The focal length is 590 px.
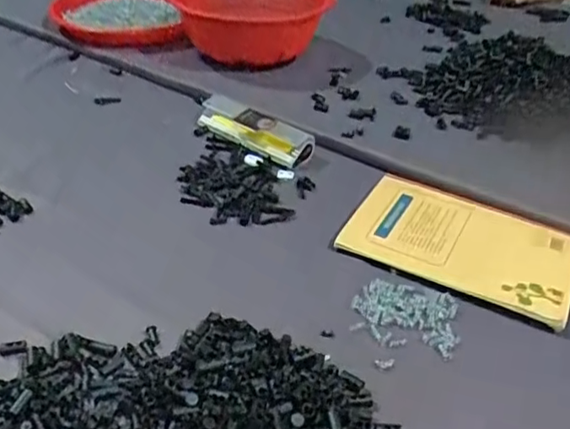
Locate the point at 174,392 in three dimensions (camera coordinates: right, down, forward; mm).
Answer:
(-73, 117, 386)

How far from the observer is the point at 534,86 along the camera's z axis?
0.823 m

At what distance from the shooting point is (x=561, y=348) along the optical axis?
0.482 metres

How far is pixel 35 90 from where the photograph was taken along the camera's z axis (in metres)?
0.813

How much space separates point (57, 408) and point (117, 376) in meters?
0.046

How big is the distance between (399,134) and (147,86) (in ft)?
1.209

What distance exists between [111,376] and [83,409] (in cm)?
3.4

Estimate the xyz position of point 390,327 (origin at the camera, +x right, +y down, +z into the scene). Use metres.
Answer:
(0.087, 0.093, 0.483)

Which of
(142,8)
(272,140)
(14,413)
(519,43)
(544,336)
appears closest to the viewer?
(14,413)

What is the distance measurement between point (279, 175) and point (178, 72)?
0.319m

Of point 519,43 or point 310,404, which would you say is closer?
point 310,404

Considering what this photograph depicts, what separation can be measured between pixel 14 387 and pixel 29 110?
1.619 feet

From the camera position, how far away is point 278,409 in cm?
38.4

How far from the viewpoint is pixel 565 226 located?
59.1 cm

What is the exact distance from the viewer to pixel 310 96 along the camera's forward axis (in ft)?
2.611

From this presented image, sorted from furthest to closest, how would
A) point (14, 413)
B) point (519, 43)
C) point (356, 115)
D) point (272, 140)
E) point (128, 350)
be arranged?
point (519, 43) → point (356, 115) → point (272, 140) → point (128, 350) → point (14, 413)

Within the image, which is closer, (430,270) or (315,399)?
(315,399)

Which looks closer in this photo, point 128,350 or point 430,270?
point 128,350

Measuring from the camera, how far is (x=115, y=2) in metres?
1.030

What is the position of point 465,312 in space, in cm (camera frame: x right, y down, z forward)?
(15.4, 8.4, 50.0)

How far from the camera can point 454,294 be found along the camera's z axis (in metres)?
0.512

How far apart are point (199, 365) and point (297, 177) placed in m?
0.300

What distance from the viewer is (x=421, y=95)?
823 mm
